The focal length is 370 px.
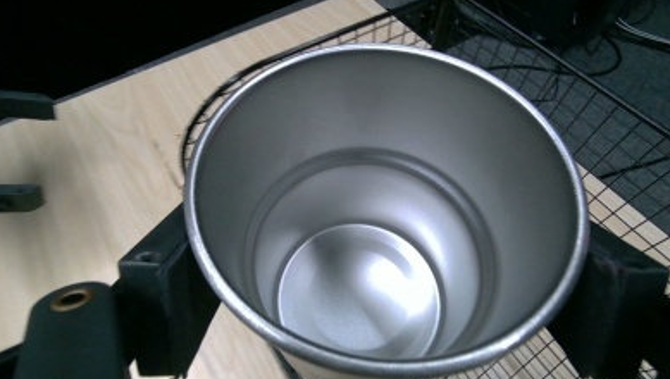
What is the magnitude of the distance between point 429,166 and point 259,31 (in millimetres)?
437

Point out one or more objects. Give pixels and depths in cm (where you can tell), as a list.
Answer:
- cup (381, 235): 12.6 cm
- basket (622, 200)

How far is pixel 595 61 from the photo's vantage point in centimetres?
145.6

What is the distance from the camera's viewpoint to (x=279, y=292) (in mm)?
117

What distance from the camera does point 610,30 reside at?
155.4 cm

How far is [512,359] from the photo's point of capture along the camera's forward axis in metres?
0.273

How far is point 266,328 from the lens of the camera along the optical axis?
0.050 meters

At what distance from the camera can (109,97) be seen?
41.3 centimetres

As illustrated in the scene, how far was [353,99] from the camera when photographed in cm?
9.4

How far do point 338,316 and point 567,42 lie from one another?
5.527 feet

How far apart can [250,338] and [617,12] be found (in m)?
1.763

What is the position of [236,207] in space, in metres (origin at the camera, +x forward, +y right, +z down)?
(0.085, -0.022, 0.004)

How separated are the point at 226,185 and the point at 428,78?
5.2cm

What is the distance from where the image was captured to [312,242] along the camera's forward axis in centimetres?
12.7

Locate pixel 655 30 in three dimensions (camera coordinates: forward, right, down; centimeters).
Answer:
(155.2, 133.4, -66.4)

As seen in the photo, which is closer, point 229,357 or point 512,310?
point 512,310

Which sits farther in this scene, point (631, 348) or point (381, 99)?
point (381, 99)

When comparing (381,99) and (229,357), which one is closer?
(381,99)
